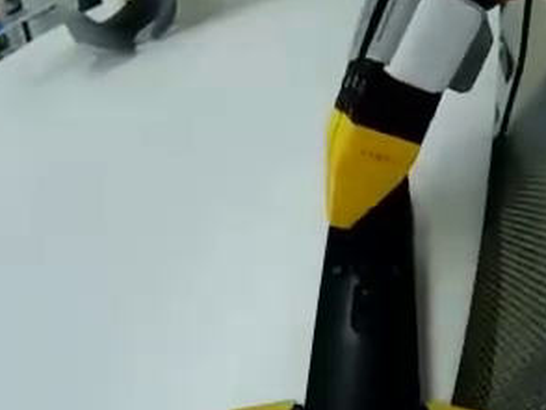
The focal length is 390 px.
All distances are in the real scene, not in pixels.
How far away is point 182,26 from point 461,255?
1.740 ft

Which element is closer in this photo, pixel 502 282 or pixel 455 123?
pixel 502 282

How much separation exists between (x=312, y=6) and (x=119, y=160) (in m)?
0.391

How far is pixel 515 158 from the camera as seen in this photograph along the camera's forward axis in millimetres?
190

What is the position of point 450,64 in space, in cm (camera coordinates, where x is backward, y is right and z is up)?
(-9.9, 4.9, 4.1)

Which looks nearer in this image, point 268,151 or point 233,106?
point 268,151

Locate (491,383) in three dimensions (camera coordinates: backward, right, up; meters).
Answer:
(-0.124, 0.081, -0.071)

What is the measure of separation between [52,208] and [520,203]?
0.299 metres

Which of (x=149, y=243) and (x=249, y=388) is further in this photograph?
(x=149, y=243)

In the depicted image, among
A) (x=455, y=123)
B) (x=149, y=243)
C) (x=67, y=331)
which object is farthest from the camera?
(x=455, y=123)

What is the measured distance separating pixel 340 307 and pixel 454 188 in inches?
4.22

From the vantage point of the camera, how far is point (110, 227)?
22.8 centimetres

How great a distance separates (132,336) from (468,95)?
0.282m

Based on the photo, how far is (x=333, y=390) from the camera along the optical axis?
0.369 ft

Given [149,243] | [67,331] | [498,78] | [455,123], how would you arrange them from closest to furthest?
[67,331] → [149,243] → [455,123] → [498,78]

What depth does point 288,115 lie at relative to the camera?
28.6 cm

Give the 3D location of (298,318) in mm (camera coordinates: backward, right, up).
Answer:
(-161, 9, -48)

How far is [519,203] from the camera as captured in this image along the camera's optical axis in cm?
17.0

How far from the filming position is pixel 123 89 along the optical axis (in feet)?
1.280

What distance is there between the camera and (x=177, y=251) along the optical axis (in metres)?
0.203

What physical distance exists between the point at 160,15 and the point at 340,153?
0.497 meters

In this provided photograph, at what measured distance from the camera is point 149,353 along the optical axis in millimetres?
160

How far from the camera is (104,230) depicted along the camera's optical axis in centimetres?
22.6
